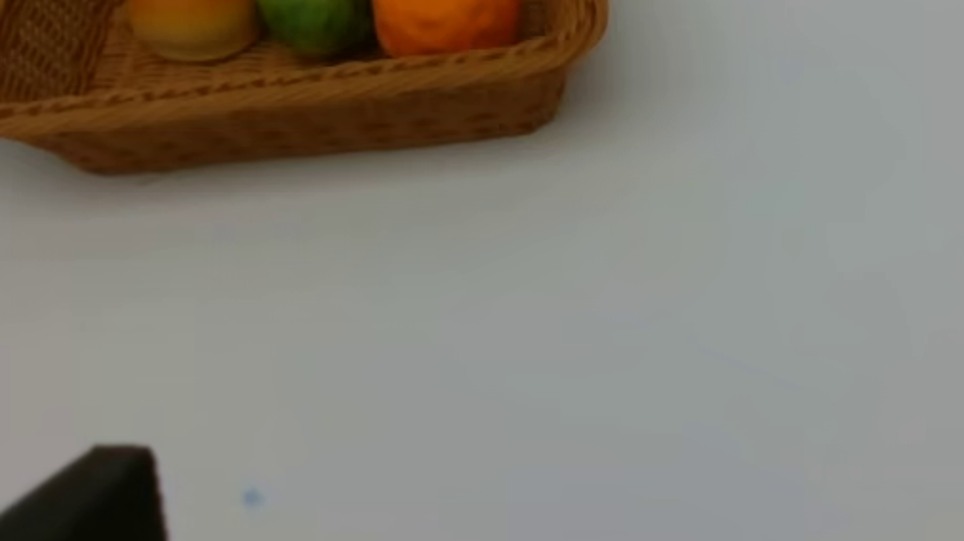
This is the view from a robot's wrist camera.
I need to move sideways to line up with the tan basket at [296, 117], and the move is 11.9 cm to the left.
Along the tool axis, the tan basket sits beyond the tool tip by 38.8 cm.
